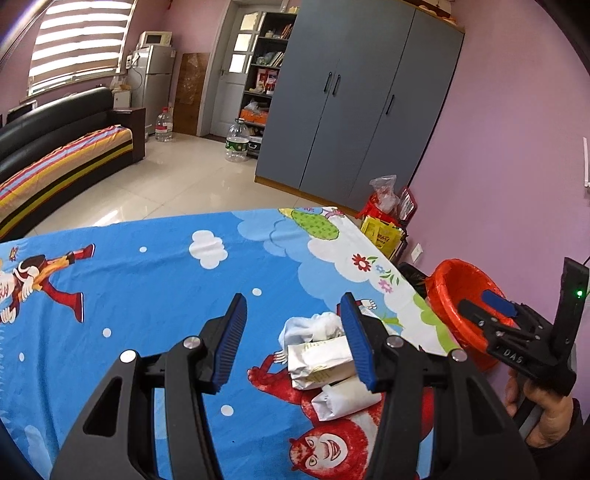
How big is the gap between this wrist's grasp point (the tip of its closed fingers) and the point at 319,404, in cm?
14.3

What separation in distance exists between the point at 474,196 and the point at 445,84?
1040 mm

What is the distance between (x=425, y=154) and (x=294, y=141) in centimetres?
99.7

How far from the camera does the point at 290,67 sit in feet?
4.209

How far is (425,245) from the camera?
1.069 metres

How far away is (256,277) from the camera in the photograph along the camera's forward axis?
31.8cm

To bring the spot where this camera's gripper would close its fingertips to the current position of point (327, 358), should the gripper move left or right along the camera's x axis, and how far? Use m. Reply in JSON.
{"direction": "right", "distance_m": 0.032}

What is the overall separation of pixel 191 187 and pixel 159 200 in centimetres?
31.1

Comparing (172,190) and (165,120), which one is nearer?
(172,190)

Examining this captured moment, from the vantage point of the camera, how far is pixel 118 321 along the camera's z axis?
20.0 cm

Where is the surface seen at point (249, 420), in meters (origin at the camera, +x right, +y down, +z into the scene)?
(-0.044, 0.172, 0.169)

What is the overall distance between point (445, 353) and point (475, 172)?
2.887ft

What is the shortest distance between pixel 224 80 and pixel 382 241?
2.843 metres

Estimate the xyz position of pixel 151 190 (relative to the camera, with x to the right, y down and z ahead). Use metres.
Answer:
(-1.098, -0.402, 1.462)

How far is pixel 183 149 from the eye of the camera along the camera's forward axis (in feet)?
7.280

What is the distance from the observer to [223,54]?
6.940 feet

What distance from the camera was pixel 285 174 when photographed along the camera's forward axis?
1.797 m

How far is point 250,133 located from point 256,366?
2.365 meters

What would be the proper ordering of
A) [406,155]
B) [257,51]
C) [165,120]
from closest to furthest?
[406,155], [257,51], [165,120]

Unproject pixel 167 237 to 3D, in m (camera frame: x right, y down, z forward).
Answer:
(-0.207, -0.009, 0.330)

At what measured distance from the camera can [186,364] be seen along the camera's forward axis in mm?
62

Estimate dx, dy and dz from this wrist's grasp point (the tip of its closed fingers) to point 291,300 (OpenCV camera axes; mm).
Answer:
(-3, 43, 172)

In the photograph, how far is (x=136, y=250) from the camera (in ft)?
0.946

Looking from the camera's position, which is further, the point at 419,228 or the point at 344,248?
the point at 419,228

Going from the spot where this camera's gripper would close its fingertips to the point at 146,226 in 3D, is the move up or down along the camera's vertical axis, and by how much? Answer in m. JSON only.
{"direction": "up", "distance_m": 0.062}

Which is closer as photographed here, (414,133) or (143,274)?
(143,274)

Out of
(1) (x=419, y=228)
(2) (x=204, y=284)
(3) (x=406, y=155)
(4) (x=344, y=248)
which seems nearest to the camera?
(2) (x=204, y=284)
